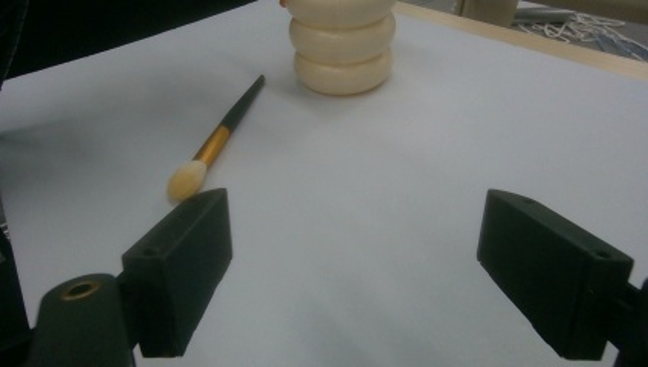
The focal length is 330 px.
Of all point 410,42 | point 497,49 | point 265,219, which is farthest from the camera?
point 410,42

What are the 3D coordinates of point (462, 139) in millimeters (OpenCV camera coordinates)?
(114, -36, 273)

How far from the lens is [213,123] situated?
313 mm

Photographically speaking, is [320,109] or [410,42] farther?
[410,42]

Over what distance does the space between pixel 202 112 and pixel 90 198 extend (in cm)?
12.5

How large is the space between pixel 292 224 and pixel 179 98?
0.214 m

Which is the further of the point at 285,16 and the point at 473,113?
the point at 285,16

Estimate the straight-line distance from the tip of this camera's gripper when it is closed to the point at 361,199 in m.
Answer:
0.124

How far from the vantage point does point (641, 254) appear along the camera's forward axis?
0.625ft

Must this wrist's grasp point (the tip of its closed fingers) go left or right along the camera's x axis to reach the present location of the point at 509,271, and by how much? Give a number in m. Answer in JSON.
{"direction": "right", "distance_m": 0.041}

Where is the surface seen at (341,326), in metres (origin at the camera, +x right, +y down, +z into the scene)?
(0.009, 0.075, 0.174)

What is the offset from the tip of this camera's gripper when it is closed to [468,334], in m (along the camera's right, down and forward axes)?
(0.064, 0.070, 0.055)

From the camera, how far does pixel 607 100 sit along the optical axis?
29.9 cm

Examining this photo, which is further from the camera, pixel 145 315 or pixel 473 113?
pixel 473 113

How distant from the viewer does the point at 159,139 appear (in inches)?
11.78

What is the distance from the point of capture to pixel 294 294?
0.619 ft

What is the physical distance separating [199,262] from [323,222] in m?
0.148

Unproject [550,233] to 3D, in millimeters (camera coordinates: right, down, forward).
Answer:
(51, 11, 75)

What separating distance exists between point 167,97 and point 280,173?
181mm

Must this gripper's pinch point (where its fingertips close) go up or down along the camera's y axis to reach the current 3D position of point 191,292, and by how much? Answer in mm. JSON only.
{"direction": "down", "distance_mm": 18}

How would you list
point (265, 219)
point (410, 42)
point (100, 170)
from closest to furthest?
point (265, 219) < point (100, 170) < point (410, 42)

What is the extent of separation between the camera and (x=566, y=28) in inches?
72.94

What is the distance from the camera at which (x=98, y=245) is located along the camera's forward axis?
22.2 cm

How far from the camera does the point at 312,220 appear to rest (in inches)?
8.84

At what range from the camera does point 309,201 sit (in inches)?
9.36

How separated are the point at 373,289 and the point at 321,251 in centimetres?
4.0

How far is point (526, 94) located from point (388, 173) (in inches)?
6.89
